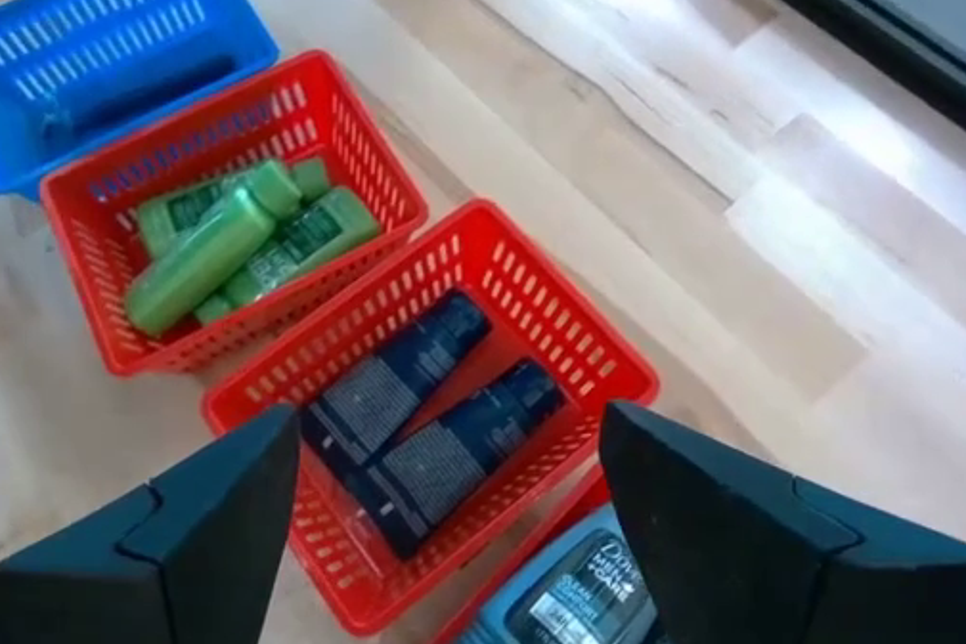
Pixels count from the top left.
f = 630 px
Q: Relative to the gripper, how far over to the left or right is the blue basket at (x=77, y=64) (m)?
A: left: 0.200m
Q: How far do the arm's fingertips sit from the red basket at (x=289, y=115) (m)?
A: around 0.262m
Q: Robot, how far forward along the tool axis is the blue basket at (x=77, y=64) from your fingertips (m)?
A: around 0.294m
